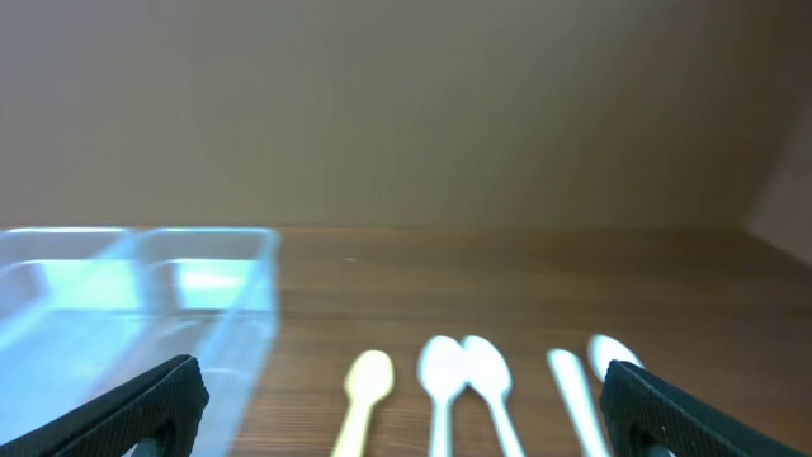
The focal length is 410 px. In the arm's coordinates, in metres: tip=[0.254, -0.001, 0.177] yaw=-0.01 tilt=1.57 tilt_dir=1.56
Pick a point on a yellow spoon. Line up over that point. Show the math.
Yellow spoon: pixel (371, 376)
Where the gripper would land: below the image
Gap right in the image ≈ -0.026 m
Gap up in the image ≈ 0.194 m
Image right, in the arm's axes = (cos(yaw), sin(yaw)) = (cos(-0.01), sin(-0.01)) = (1.000, -0.010)
Image up, in the arm's axes = (-sin(yaw), cos(yaw)) = (0.010, 1.000)
Move = gap right × image right + gap up × image up = -0.026 × (1.000, -0.010) + 0.194 × (0.010, 1.000) = (-0.024, 0.194) m
Goal = tip + move = (0.254, -0.001) + (-0.024, 0.194) = (0.230, 0.193) m
Distance to move = √((-0.024)² + 0.194²) = 0.195 m
Already lined up (within 0.02 m)? 0.195 ≥ 0.02, so no
